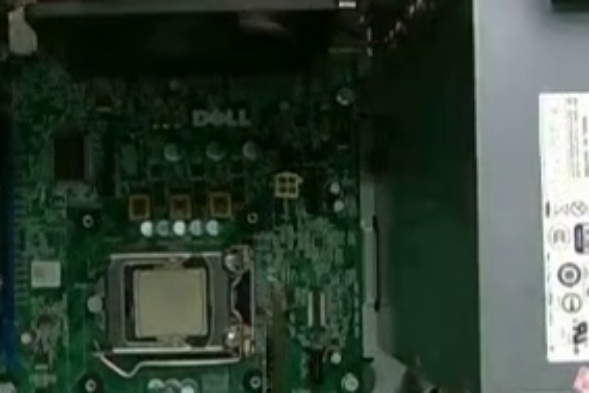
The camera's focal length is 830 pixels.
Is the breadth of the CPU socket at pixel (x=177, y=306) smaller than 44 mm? No
